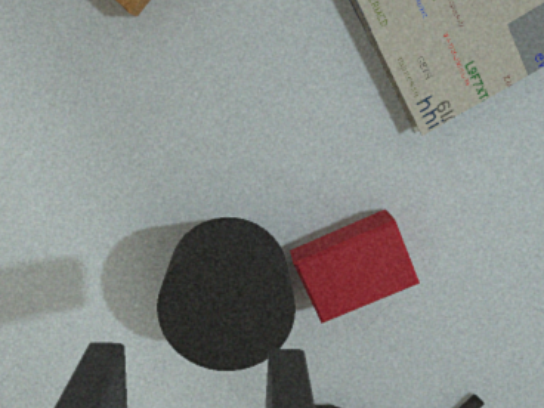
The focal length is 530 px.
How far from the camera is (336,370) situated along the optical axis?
0.247 metres

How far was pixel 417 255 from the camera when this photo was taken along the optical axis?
0.234 meters

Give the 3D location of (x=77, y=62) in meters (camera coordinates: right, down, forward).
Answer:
(-0.076, -0.055, 0.206)

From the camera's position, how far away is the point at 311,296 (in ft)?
0.712

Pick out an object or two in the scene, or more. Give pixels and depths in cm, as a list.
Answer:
- cylinder (226, 296): 19.3 cm
- block (355, 266): 21.4 cm

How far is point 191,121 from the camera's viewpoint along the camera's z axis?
214 millimetres

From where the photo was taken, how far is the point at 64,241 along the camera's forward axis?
0.223 m

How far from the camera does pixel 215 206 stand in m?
0.223

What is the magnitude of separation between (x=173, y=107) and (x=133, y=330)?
10.2 centimetres

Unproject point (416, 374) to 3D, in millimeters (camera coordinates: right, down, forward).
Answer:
(68, 81, 250)

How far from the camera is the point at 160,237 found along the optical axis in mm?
225

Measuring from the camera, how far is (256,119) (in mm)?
215
